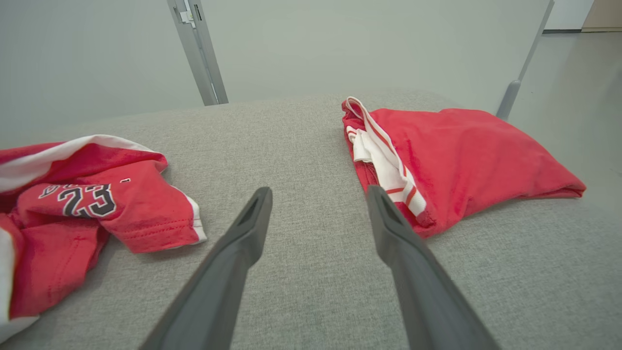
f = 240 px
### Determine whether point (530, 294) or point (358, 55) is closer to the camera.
It looks like point (530, 294) is nearer.

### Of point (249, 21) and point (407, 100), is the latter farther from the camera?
no

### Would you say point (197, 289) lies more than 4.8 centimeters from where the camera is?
yes

